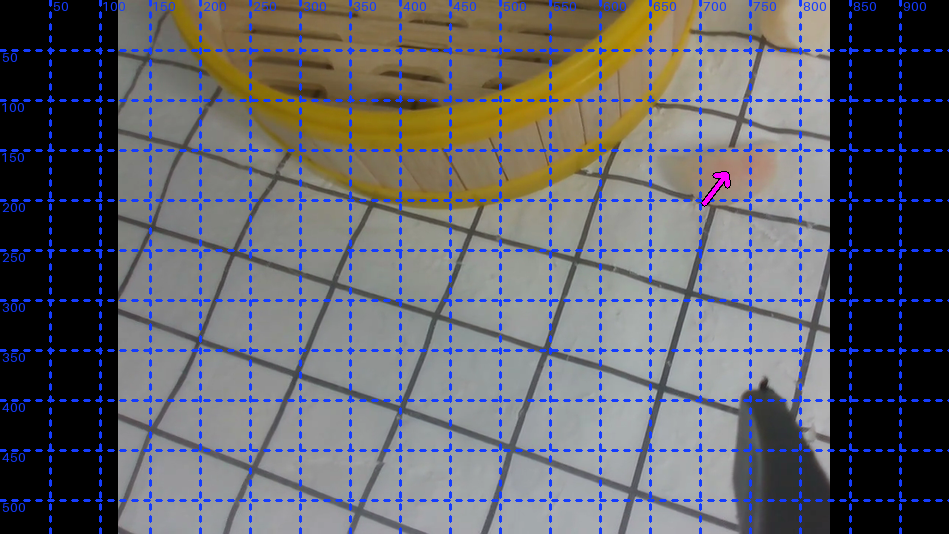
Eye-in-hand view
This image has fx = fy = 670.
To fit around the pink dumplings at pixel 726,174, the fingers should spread 2 cm.
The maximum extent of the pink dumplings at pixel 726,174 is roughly 4 cm.
